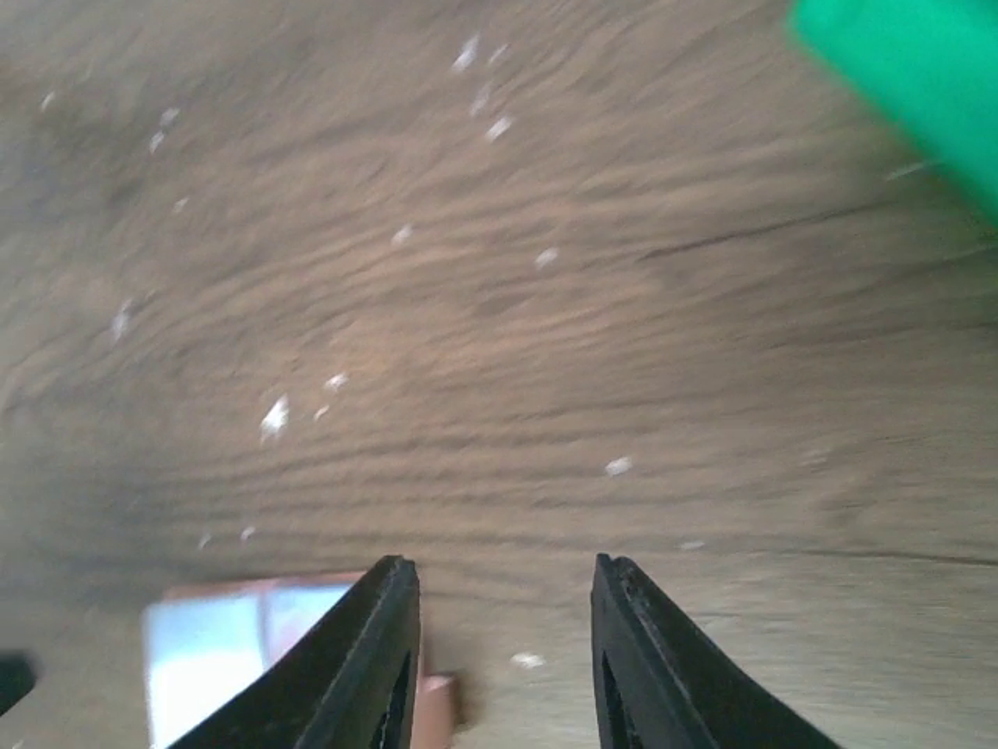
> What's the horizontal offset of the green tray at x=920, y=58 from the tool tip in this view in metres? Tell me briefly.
0.103m to the right, more or less.
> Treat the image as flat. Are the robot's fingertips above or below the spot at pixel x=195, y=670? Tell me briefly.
In the image, the robot's fingertips are above the spot at pixel x=195, y=670.
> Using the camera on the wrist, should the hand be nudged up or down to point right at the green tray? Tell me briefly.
Looks like up.
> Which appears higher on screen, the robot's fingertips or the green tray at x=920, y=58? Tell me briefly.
The green tray at x=920, y=58 is higher in the photo.
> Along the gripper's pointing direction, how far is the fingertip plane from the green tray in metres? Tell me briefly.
Something like 0.100m.
